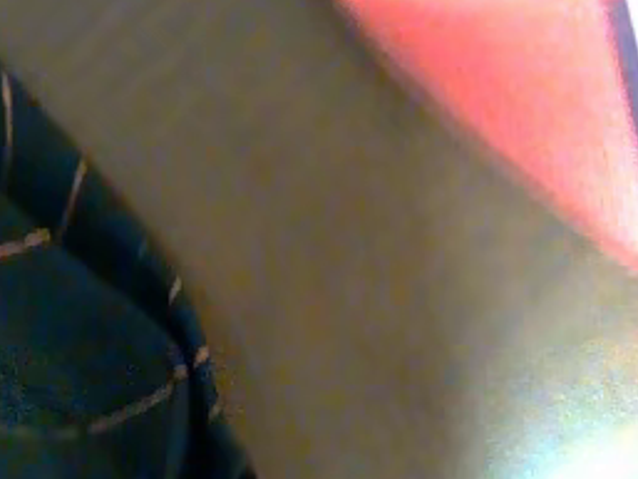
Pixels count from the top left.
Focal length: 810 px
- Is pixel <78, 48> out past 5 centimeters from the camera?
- yep
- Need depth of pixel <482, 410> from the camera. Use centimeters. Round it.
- roughly 9 centimeters
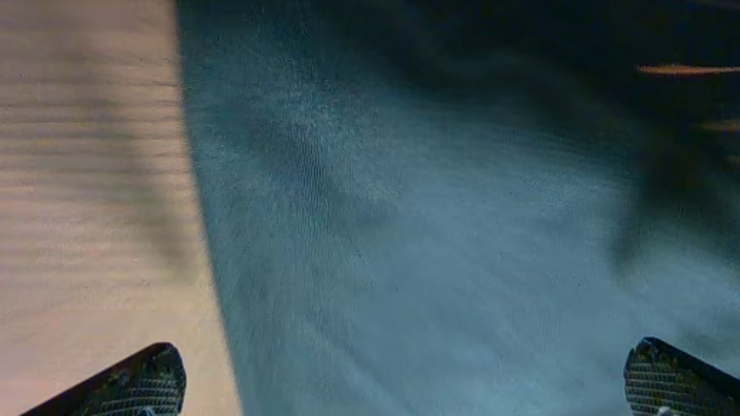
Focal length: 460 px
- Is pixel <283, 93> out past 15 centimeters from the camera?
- nope
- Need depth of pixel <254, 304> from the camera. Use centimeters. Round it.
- roughly 12 centimeters
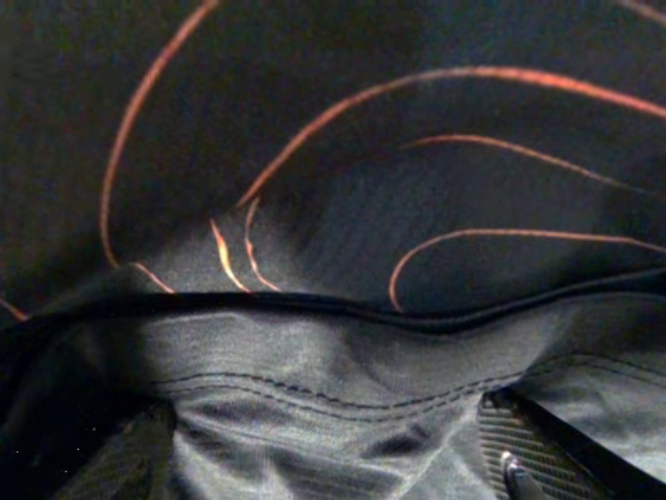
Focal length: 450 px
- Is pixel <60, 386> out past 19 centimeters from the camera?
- nope
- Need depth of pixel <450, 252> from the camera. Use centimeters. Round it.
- roughly 7 centimeters
